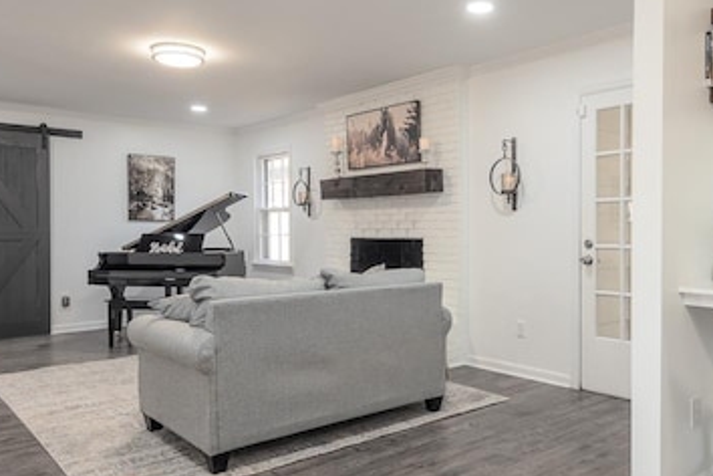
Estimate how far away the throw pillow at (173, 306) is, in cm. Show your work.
Edge pixels: (150, 301), (195, 310)
Actual size ≈ 23.0 cm
Size in pixels = √((195 − 150)² + (310 − 301)²) = 46 px
Focal length ≈ 640 px
Depth = focal length × actual size / size in pixels = 640 × 23.0 / 46 = 320.0 cm
